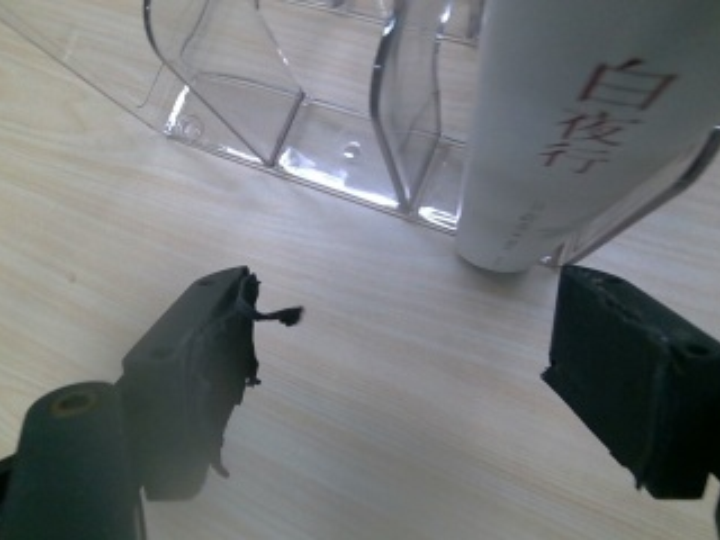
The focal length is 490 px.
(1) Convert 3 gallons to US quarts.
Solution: Three US gallons equal 12 US quarts.
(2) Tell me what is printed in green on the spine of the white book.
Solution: The characters on the white spine are red, not green, and they read 白夜行.
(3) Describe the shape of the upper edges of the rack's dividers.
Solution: Curved, with rounded corners
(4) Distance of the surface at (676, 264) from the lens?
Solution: Around 0.22 m.
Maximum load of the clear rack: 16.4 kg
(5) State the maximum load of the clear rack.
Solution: The clear rack's maximum load is 16.4 kg.
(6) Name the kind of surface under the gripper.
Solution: A light wood-grain surface
